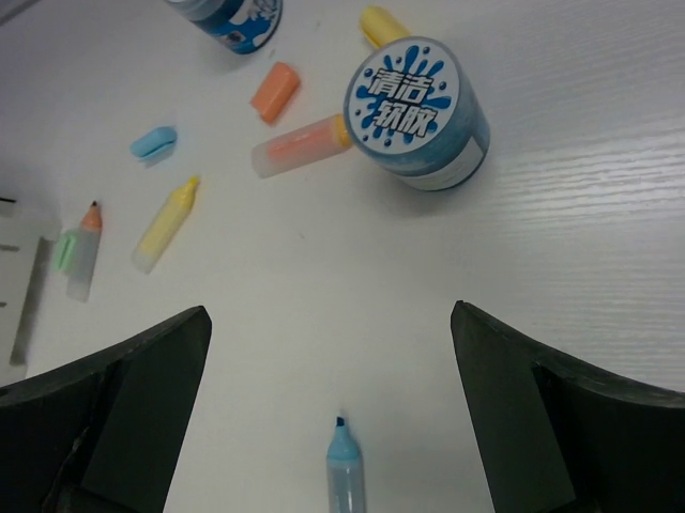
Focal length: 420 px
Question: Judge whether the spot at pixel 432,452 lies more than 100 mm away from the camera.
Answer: yes

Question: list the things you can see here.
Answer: two round blue and white tubs, several small markers, some loose caps, a pale object at the left edge, a light table and two dark gripper fingers.

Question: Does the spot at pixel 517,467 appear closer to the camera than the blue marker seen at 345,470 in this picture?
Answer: yes

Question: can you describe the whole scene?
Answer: it's a view looking down at a light-colored table between two dark gripper fingers. small markers and loose caps in several colors are spread around, with a round tub with blue splashes on its lid near the top and another blue and white one partly cut off at the top edge. part of a pale object also shows at the left edge.

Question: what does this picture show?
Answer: a gripper's two dark fingers reach over a pale table scattered with small colorful markers, caps and a couple of round tubs.

